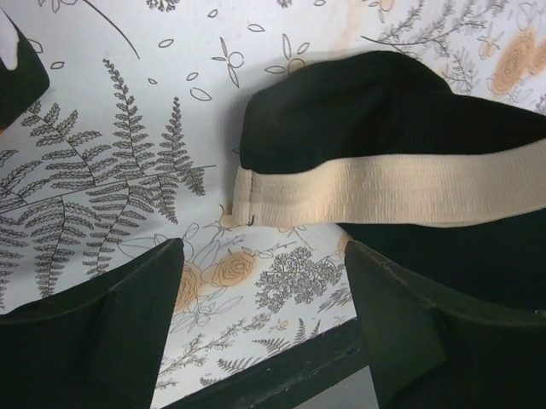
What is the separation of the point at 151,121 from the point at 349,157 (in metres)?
0.100

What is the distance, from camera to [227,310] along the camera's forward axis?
22.2 centimetres

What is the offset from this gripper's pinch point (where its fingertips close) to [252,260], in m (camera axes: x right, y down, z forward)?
(-0.007, 0.015, 0.059)

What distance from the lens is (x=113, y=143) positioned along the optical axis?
132 mm

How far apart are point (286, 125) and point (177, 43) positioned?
0.055 metres

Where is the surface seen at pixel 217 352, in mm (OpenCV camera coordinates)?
(-35, 104, 240)

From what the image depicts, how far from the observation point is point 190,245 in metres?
0.178

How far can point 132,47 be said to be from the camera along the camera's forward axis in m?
0.118

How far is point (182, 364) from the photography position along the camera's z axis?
0.744 feet

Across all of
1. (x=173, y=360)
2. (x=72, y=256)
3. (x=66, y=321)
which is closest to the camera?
(x=66, y=321)

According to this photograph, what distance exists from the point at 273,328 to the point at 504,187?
0.602 ft

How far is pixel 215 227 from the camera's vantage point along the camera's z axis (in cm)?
18.0

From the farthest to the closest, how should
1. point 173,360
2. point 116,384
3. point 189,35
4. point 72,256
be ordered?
1. point 173,360
2. point 72,256
3. point 189,35
4. point 116,384

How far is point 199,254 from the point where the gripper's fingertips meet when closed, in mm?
50

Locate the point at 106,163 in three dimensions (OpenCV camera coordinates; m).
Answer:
(-0.064, -0.018, 0.134)

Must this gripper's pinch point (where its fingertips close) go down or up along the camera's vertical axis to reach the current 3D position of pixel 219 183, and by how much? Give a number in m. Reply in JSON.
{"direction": "up", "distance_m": 0.030}

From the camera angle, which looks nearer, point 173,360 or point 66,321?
point 66,321

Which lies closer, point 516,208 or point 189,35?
point 189,35

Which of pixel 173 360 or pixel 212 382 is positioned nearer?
pixel 173 360

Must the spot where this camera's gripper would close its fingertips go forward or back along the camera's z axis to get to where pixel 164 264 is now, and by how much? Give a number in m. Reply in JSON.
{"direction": "back", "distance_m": 0.026}

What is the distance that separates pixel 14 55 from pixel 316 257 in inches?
8.00

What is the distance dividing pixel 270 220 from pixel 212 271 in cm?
5.0

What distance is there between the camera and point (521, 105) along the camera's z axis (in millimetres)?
285

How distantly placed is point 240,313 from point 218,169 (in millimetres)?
114

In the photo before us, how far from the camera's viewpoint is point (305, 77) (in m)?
0.152

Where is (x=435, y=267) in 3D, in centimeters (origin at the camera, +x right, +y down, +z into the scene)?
(11.4, 4.1, 22.4)

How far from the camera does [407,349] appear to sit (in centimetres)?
8.4
